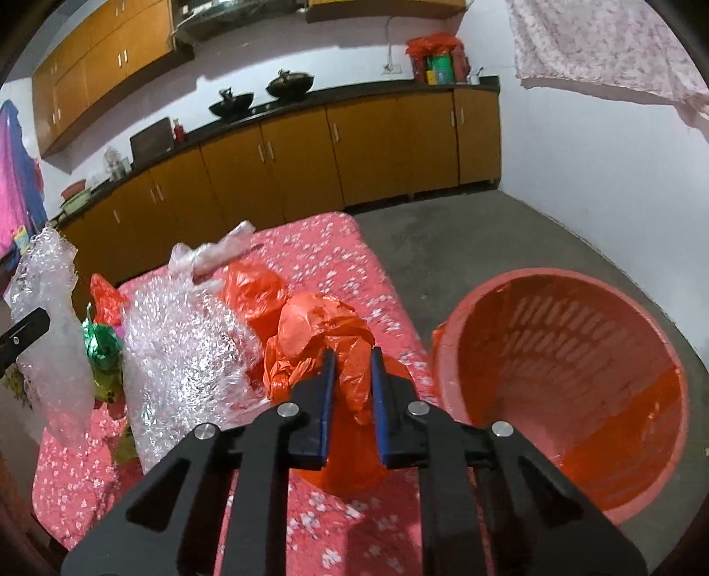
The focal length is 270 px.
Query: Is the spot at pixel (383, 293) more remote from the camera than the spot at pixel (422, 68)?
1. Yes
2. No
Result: 2. No
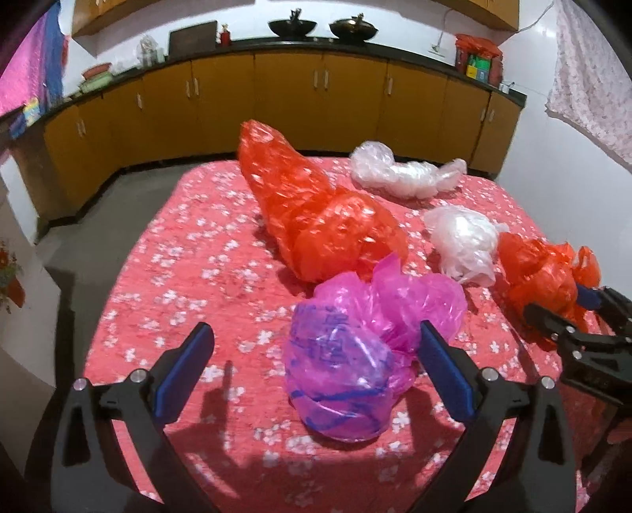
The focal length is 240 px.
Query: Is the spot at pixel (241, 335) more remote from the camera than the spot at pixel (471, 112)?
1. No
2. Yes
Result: 1. No
